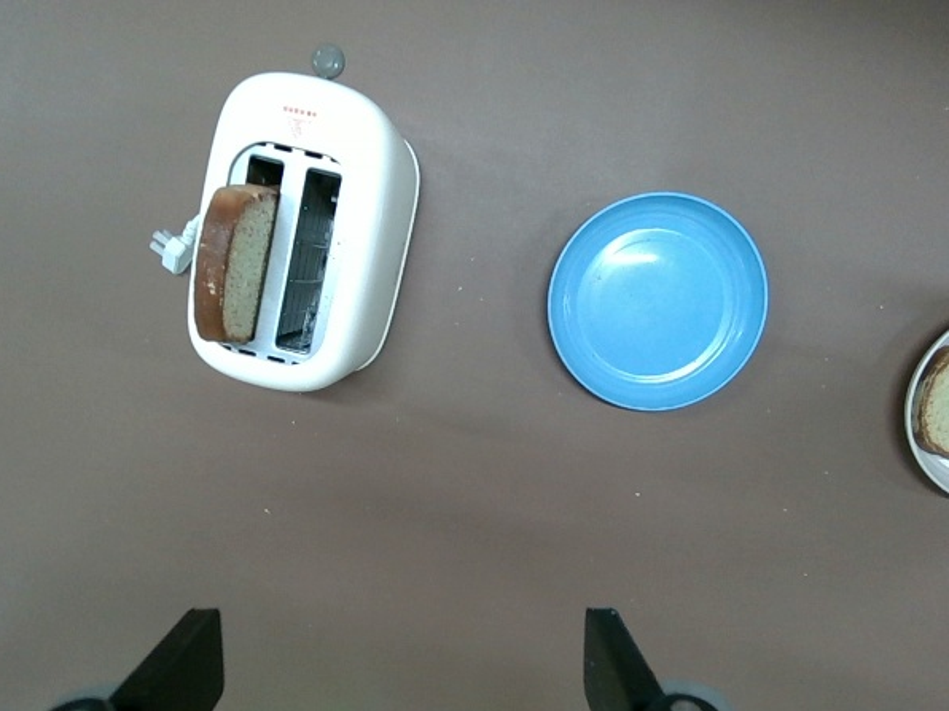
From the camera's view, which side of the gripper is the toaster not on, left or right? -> right
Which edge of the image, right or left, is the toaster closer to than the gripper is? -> left
